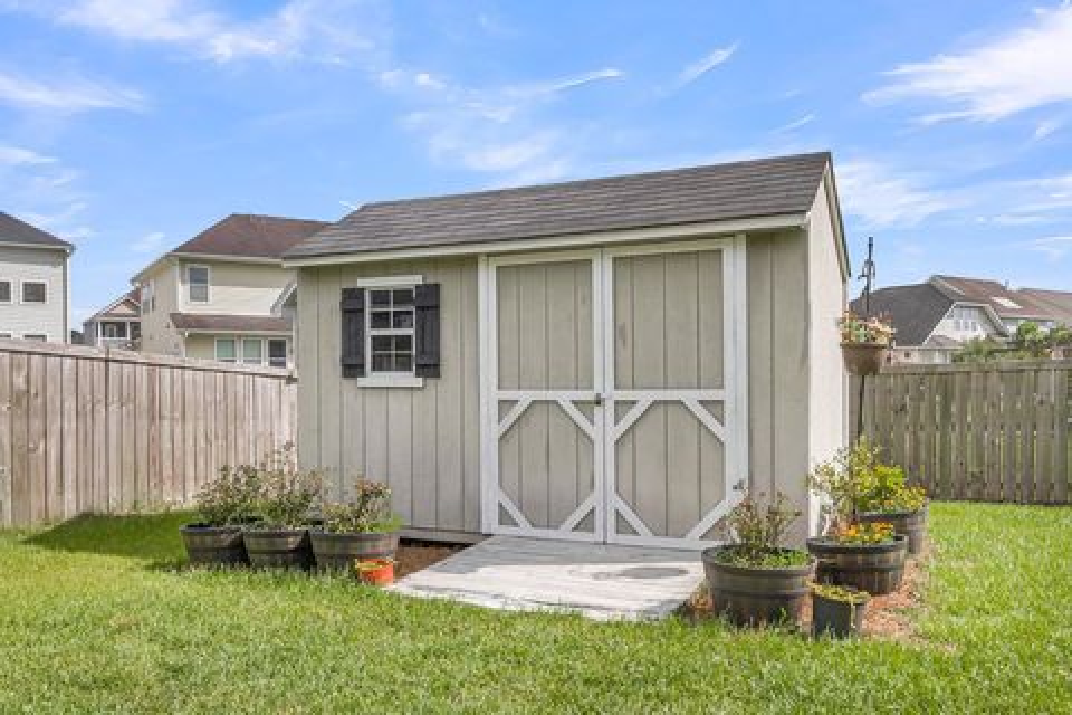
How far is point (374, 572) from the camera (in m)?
5.38
